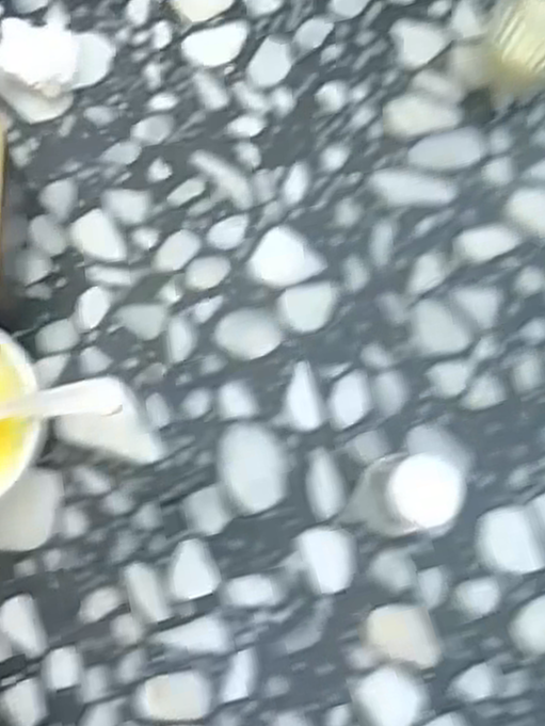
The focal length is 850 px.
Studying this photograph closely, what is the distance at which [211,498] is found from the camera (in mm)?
512

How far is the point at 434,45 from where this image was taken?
0.569 meters

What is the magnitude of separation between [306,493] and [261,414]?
0.054 m

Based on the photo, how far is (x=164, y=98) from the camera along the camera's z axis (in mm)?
552

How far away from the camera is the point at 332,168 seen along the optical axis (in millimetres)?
551

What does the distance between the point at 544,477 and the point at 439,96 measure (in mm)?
255

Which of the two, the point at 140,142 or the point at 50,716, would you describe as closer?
the point at 50,716

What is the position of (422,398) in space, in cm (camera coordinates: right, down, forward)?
(9.2, 2.1, 52.9)

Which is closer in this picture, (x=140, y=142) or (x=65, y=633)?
(x=65, y=633)

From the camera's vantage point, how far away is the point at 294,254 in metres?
0.539

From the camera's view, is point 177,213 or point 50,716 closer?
point 50,716

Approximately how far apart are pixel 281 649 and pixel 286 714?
3.4 cm

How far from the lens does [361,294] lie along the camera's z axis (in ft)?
1.768

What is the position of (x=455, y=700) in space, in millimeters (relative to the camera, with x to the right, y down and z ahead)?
(103, 189, 503)

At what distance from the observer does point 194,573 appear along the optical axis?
505 mm

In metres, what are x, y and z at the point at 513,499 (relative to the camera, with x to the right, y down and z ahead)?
(0.143, 0.080, 0.523)

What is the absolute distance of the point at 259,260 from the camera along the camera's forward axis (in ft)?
1.757

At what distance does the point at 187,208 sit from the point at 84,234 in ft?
0.222

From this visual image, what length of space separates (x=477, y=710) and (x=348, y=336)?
0.736 feet

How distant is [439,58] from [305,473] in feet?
0.962

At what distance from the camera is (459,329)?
53.8 cm
